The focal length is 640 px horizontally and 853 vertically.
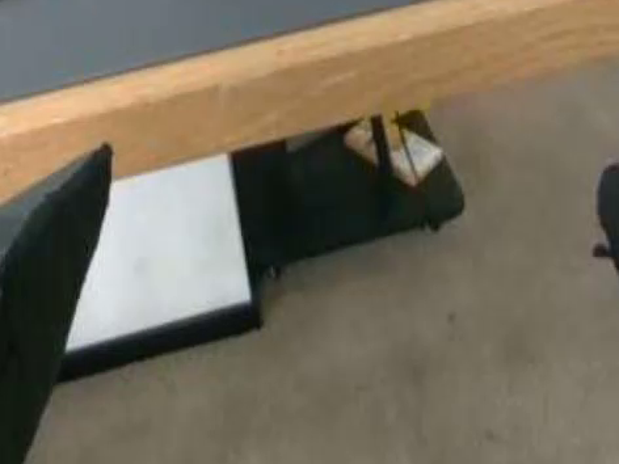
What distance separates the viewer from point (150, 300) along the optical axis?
45.81 inches

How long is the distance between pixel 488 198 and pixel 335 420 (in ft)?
1.67

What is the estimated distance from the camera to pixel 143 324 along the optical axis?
1.18 m

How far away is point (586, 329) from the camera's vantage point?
1094 millimetres

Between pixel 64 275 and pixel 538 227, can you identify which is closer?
pixel 64 275

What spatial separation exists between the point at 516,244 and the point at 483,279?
10.0cm

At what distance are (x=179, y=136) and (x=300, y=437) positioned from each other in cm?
84.7

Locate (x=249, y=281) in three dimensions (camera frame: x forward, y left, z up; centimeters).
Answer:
(118.4, 10.8, -6.7)

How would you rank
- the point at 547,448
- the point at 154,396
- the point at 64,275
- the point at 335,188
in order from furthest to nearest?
1. the point at 335,188
2. the point at 154,396
3. the point at 547,448
4. the point at 64,275

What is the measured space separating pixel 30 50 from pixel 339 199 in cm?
106.6

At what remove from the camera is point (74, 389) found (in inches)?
45.72

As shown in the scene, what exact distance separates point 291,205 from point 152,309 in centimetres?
31.5

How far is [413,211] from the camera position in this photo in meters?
1.26

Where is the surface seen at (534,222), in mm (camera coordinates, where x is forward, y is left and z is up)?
(1269, -443, 15)

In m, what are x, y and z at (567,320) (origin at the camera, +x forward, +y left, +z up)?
(1.113, -0.443, -0.113)

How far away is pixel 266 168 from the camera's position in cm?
136.9

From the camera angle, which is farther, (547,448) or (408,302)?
(408,302)

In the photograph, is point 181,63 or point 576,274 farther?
point 576,274

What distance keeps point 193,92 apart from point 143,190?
2.904 feet

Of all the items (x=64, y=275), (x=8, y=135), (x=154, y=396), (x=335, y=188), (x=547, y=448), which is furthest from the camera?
(x=335, y=188)

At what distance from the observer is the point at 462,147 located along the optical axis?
1.44 metres

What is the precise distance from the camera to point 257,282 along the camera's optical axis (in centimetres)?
123.1

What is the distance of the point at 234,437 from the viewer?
1.05 meters
